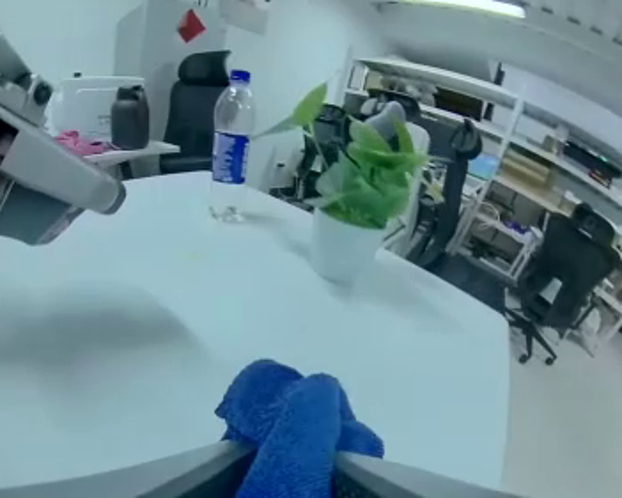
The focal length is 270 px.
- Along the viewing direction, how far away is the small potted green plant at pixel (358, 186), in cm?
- 29.7 cm
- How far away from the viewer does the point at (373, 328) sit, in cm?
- 29.3 cm
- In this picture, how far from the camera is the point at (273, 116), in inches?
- 104.3 in
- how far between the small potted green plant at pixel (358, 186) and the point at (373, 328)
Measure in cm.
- 15.9 cm
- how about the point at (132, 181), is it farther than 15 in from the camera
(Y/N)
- Y
